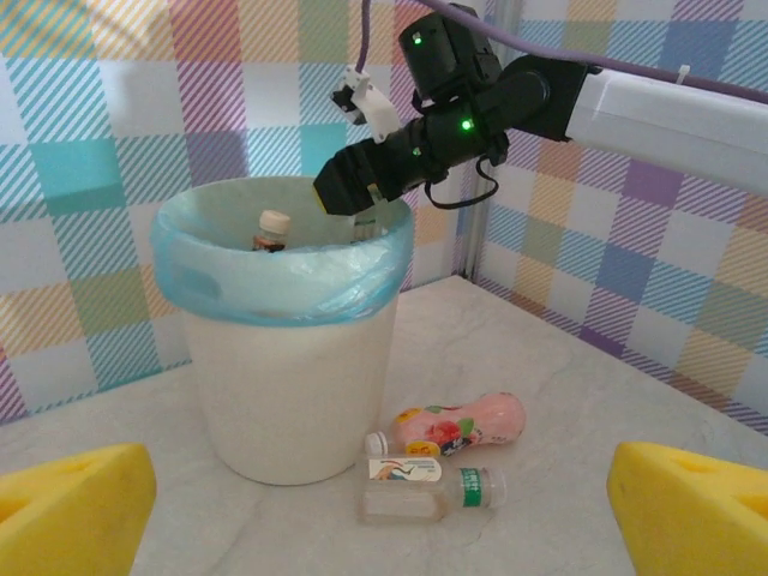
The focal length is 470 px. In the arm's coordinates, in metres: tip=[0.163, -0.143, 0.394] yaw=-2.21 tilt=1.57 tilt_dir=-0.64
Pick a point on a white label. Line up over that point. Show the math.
White label: at (382, 468)
Where the gripper would land: below the image
Offset right in the image ≈ 0.023 m
Offset up in the image ≈ 0.295 m
Image right, in the arm's axes = (cos(yaw), sin(yaw)) = (cos(-2.21), sin(-2.21)) = (-0.597, -0.803)
Image up, in the arm's axes = (-sin(yaw), cos(yaw)) = (0.803, -0.597)
Move = offset right × image right + offset up × image up = 0.023 × (-0.597, -0.803) + 0.295 × (0.803, -0.597) = (0.223, -0.195) m
Target = tip + move = (0.163, -0.143) + (0.223, -0.195) = (0.386, -0.338) m
Distance to move = √(0.223² + (-0.195)²) = 0.296 m
Already lined up (within 0.02 m)? 0.296 ≥ 0.02, so no
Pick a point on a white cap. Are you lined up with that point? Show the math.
White cap: at (276, 222)
Where the gripper would land: below the image
Offset right in the image ≈ -0.101 m
Offset up in the image ≈ 0.416 m
Image right, in the arm's axes = (cos(yaw), sin(yaw)) = (cos(-2.21), sin(-2.21)) = (-0.597, -0.803)
Image up, in the arm's axes = (-sin(yaw), cos(yaw)) = (0.803, -0.597)
Move = offset right × image right + offset up × image up = -0.101 × (-0.597, -0.803) + 0.416 × (0.803, -0.597) = (0.394, -0.167) m
Target = tip + move = (0.163, -0.143) + (0.394, -0.167) = (0.557, -0.310) m
Distance to move = √(0.394² + (-0.167)²) = 0.428 m
Lined up (within 0.02 m)? 0.428 ≥ 0.02, so no
